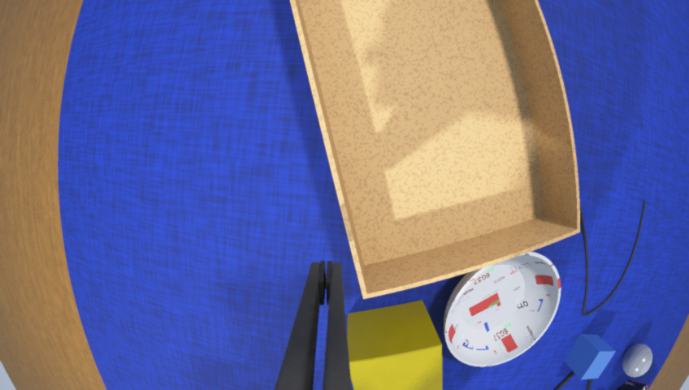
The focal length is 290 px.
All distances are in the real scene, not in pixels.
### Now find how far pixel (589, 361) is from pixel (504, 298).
approx. 6 inches

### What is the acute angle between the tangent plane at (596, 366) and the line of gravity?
approx. 90°

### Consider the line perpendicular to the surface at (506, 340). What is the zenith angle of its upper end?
approx. 51°

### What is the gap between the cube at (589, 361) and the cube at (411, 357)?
approx. 7 inches

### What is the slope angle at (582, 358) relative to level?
approx. 90°

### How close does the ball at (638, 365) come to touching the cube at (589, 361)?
approx. 4 inches

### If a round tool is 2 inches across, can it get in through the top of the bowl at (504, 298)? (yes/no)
yes

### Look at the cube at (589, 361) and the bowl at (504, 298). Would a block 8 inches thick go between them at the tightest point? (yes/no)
no

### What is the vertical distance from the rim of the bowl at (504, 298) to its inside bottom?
approx. 1 inch

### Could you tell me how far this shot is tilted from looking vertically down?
approx. 9°

